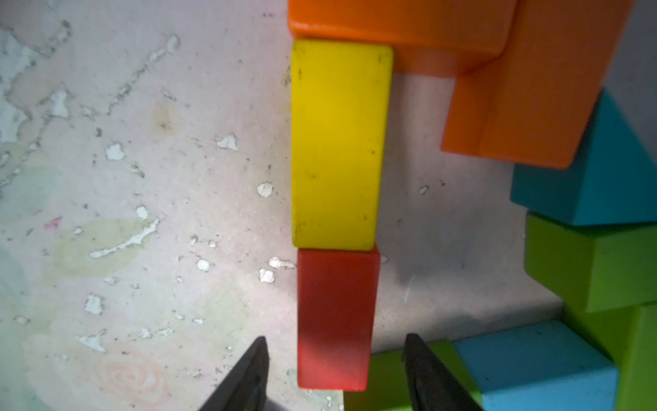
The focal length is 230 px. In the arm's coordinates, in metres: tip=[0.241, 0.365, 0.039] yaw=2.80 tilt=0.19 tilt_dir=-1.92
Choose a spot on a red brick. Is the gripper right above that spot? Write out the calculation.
Red brick: pixel (335, 320)
Going straight down, the gripper lands at: (331, 341)
Offset right in the picture ≈ 0.002 m
Offset up in the picture ≈ 0.013 m
Picture right, in the arm's axes = (cos(yaw), sin(yaw)) = (cos(2.80), sin(2.80)) = (-0.942, 0.335)
Picture up, in the arm's axes = (-sin(yaw), cos(yaw)) = (-0.335, -0.942)
Move = offset right × picture right + offset up × picture up = 0.002 × (-0.942, 0.335) + 0.013 × (-0.335, -0.942) = (-0.006, -0.012) m
New position = tip + move = (0.241, 0.365) + (-0.006, -0.012) = (0.235, 0.353) m
Distance to move = √((-0.006)² + (-0.012)²) = 0.013 m
Lined up (within 0.02 m)? 0.013 < 0.02, so yes
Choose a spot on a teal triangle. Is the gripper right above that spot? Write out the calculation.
Teal triangle: pixel (587, 177)
Going straight down, the gripper lands at: (331, 341)
Offset right in the picture ≈ 0.080 m
Offset up in the picture ≈ 0.065 m
Picture right, in the arm's axes = (cos(yaw), sin(yaw)) = (cos(2.80), sin(2.80)) = (-0.942, 0.335)
Picture up, in the arm's axes = (-sin(yaw), cos(yaw)) = (-0.335, -0.942)
Move = offset right × picture right + offset up × picture up = 0.080 × (-0.942, 0.335) + 0.065 × (-0.335, -0.942) = (-0.097, -0.034) m
New position = tip + move = (0.241, 0.365) + (-0.097, -0.034) = (0.144, 0.331) m
Distance to move = √((-0.097)² + (-0.034)²) = 0.103 m
Lined up (within 0.02 m)? 0.103 ≥ 0.02, so no
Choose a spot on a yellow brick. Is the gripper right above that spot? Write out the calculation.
Yellow brick: pixel (338, 141)
Going straight down, the gripper lands at: (331, 341)
Offset right in the picture ≈ 0.001 m
Offset up in the picture ≈ 0.074 m
Picture right, in the arm's axes = (cos(yaw), sin(yaw)) = (cos(2.80), sin(2.80)) = (-0.942, 0.335)
Picture up, in the arm's axes = (-sin(yaw), cos(yaw)) = (-0.335, -0.942)
Move = offset right × picture right + offset up × picture up = 0.001 × (-0.942, 0.335) + 0.074 × (-0.335, -0.942) = (-0.026, -0.069) m
New position = tip + move = (0.241, 0.365) + (-0.026, -0.069) = (0.215, 0.296) m
Distance to move = √((-0.026)² + (-0.069)²) = 0.074 m
Lined up (within 0.02 m)? 0.074 ≥ 0.02, so no
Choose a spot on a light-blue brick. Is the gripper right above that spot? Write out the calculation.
Light-blue brick: pixel (533, 363)
Going straight down, the gripper lands at: (331, 341)
Offset right in the picture ≈ 0.094 m
Offset up in the picture ≈ -0.017 m
Picture right, in the arm's axes = (cos(yaw), sin(yaw)) = (cos(2.80), sin(2.80)) = (-0.942, 0.335)
Picture up, in the arm's axes = (-sin(yaw), cos(yaw)) = (-0.335, -0.942)
Move = offset right × picture right + offset up × picture up = 0.094 × (-0.942, 0.335) + (-0.017) × (-0.335, -0.942) = (-0.083, 0.048) m
New position = tip + move = (0.241, 0.365) + (-0.083, 0.048) = (0.158, 0.413) m
Distance to move = √((-0.083)² + 0.048²) = 0.096 m
Lined up (within 0.02 m)? 0.096 ≥ 0.02, so no
